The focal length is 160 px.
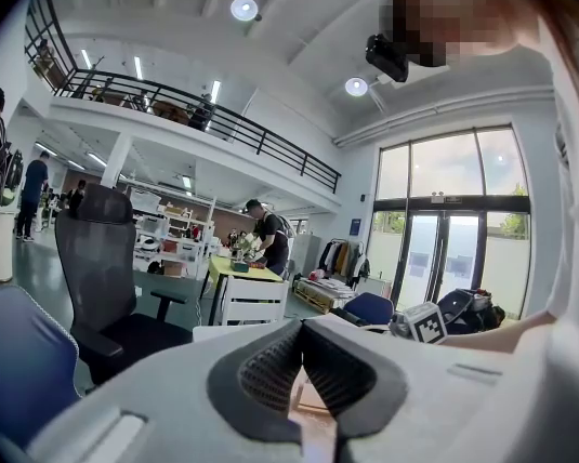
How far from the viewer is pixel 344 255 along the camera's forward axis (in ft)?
12.07

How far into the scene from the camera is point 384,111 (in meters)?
3.44

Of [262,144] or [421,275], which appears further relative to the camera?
[262,144]

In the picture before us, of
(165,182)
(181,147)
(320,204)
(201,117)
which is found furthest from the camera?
(165,182)

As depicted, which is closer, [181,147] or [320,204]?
[181,147]

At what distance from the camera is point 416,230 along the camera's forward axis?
3027 millimetres

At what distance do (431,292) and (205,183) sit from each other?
6.62 meters

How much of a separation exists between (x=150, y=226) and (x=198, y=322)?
2.08 metres

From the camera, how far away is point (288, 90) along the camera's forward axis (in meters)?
3.86

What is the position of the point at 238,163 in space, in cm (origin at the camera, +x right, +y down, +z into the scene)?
(-105.1, -139.2, 321.0)

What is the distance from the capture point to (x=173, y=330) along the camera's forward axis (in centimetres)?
73.6

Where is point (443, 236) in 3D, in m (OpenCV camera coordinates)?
(3.085, 0.054, 2.502)

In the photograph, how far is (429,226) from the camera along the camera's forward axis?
2806mm

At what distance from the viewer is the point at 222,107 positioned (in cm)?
302.7

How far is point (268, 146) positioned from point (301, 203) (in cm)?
209.2

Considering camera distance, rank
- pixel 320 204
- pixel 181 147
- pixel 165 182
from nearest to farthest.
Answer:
pixel 181 147, pixel 320 204, pixel 165 182

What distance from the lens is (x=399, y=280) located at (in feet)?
9.98

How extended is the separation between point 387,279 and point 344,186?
2.96m

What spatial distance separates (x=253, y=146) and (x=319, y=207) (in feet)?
7.86

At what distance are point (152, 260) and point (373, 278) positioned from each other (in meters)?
4.41

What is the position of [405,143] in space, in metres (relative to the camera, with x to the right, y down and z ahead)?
(3.074, -2.458, 3.542)

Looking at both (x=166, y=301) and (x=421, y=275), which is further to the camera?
(x=421, y=275)

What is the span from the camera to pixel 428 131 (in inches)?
113.12
